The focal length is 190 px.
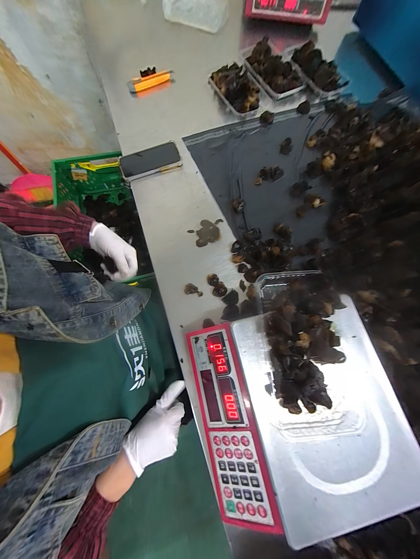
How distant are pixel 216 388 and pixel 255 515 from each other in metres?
0.18

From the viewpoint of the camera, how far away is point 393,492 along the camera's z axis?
10.26 inches

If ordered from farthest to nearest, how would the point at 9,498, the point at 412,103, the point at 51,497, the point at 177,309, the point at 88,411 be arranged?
the point at 412,103
the point at 177,309
the point at 88,411
the point at 51,497
the point at 9,498

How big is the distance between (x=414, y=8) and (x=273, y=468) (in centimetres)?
157.8

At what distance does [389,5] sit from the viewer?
71.3cm

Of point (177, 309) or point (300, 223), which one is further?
point (300, 223)

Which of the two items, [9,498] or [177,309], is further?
[177,309]

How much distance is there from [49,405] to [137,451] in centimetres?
20.7

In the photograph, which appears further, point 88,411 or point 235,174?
point 235,174

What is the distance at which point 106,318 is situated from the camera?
247mm

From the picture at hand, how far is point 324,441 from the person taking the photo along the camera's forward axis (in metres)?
0.28

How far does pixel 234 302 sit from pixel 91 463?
1.069 ft

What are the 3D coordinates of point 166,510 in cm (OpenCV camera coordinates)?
(-21.9, 116.4, 94.3)

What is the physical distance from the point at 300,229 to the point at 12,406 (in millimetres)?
580

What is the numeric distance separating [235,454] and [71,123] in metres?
1.75

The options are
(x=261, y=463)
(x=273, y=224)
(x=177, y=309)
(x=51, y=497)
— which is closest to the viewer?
(x=51, y=497)

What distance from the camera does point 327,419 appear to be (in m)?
0.28

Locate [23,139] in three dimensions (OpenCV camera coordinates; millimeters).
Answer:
(-1176, -889, 1184)

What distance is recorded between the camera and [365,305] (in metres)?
0.40

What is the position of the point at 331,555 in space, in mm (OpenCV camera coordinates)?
(202, 461, 313)

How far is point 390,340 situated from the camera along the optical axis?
359mm

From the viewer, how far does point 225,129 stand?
571mm

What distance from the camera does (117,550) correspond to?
89.8 centimetres
